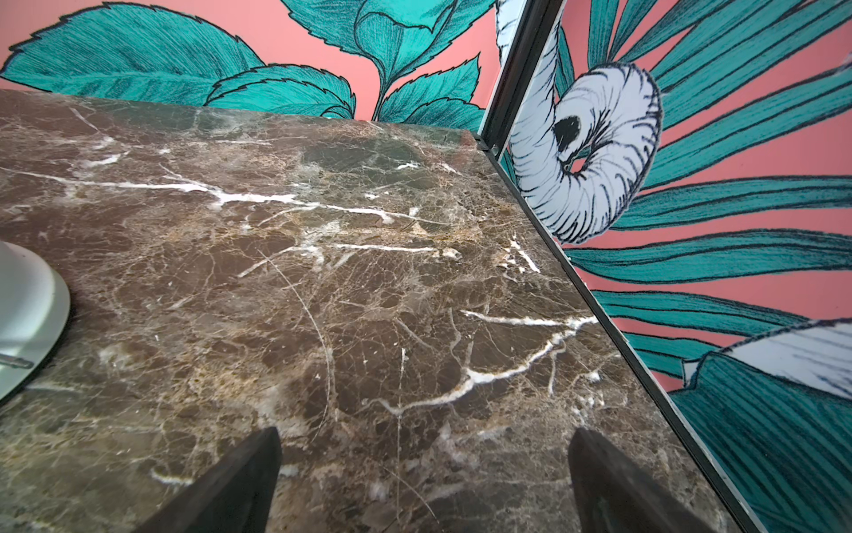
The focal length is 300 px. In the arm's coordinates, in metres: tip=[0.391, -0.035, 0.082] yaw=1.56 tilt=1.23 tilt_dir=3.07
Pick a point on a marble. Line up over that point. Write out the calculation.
Marble: pixel (315, 276)
Going straight down, the gripper lands at: (393, 494)
Error right in the image ≈ -0.063 m
Error up in the image ≈ 0.118 m
Image right, in the arm's axes = (cos(yaw), sin(yaw)) = (cos(1.56), sin(1.56)) = (0.011, 1.000)
Image up, in the arm's axes = (-sin(yaw), cos(yaw)) = (-1.000, 0.011)
Move = error right * image right + error up * image up = -0.063 * (0.011, 1.000) + 0.118 * (-1.000, 0.011) = (-0.119, -0.062) m
New position = tip + move = (0.391, -0.035) + (-0.119, -0.062) = (0.272, -0.097) m
Length of the move = sqrt((-0.119)^2 + (-0.062)^2) = 0.134 m
Lined up to begin with (within 0.02 m)? 0.134 >= 0.02, so no
